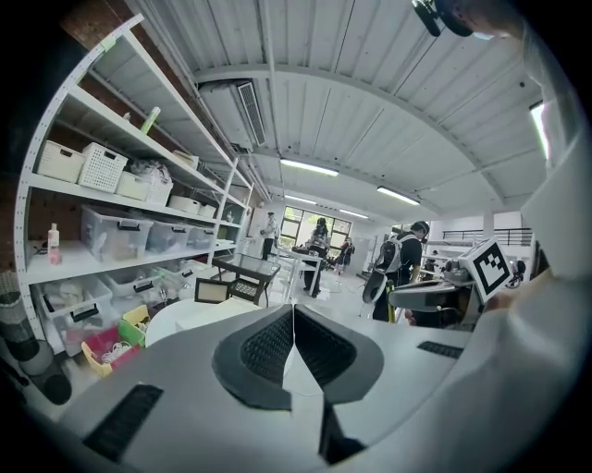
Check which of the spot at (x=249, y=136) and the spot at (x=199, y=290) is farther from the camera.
Probably the spot at (x=249, y=136).
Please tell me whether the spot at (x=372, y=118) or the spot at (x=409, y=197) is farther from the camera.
The more distant is the spot at (x=409, y=197).
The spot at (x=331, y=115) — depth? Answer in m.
1.63 m.
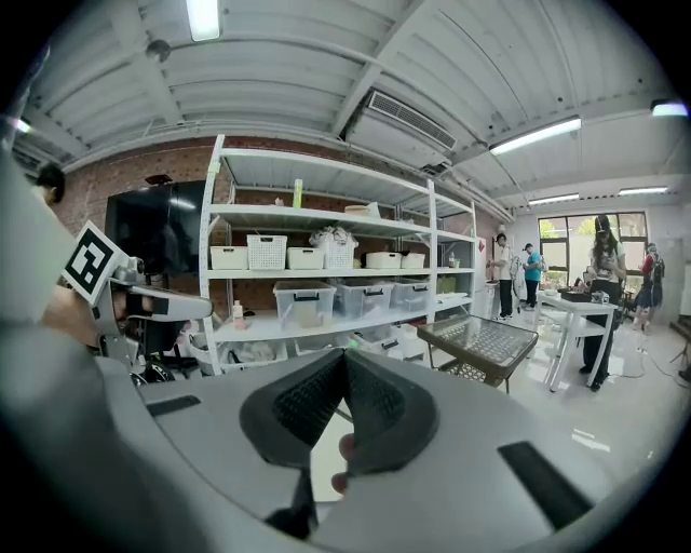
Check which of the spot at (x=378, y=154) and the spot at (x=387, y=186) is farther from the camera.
Probably the spot at (x=378, y=154).
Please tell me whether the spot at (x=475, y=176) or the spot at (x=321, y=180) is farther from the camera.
The more distant is the spot at (x=475, y=176).
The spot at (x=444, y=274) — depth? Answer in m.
2.10 m.
